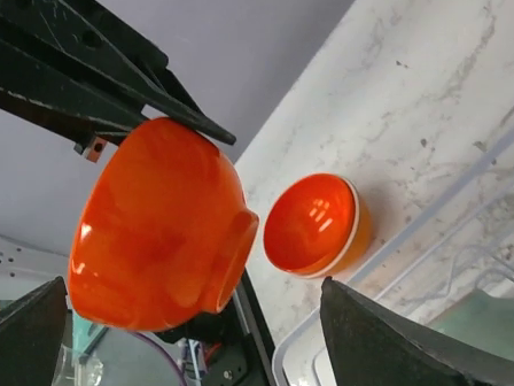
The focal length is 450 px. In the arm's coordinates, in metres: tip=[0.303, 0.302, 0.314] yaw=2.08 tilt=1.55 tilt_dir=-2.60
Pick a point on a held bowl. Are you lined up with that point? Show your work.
Held bowl: at (161, 226)
Where the gripper would land if lowered straight down: right of the picture
Gap right in the picture ≈ -0.020 m
Gap up in the picture ≈ 0.039 m
Picture right, in the arm's axes = (cos(yaw), sin(yaw)) = (cos(2.08), sin(2.08)) = (-0.487, 0.873)
Picture up, in the arm's axes = (-sin(yaw), cos(yaw)) = (-0.873, -0.487)
Move = gap right * picture right + gap up * picture up = -0.020 * (-0.487, 0.873) + 0.039 * (-0.873, -0.487) = (-0.024, -0.036) m
Goal = tip + move = (0.303, 0.302) + (-0.024, -0.036) = (0.279, 0.266) m
Length of the move = sqrt((-0.024)^2 + (-0.036)^2) = 0.043 m
Lined up (within 0.02 m)? 0.043 >= 0.02, so no
